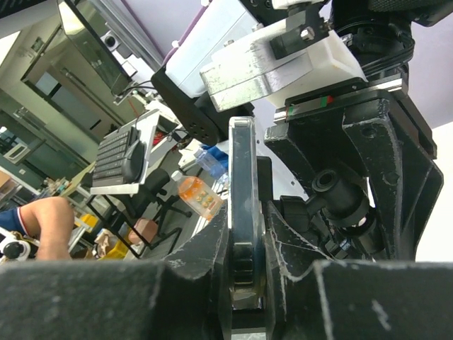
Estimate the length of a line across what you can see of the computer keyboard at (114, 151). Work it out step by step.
Real size ≈ 16.1 cm
Edges: (106, 185), (121, 128)
Apparent size = sqrt((121 - 106)^2 + (185 - 128)^2) = 59 px
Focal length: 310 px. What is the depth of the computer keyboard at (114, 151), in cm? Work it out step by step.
Distance from the camera = focal length * real size / apparent size = 310 * 16.1 / 59 = 84.6 cm
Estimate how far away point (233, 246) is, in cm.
10.2
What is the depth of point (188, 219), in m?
2.85
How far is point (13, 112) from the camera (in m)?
4.96
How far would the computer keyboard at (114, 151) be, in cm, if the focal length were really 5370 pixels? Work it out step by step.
Distance from the camera = focal length * real size / apparent size = 5370 * 16.1 / 59 = 1465.4 cm
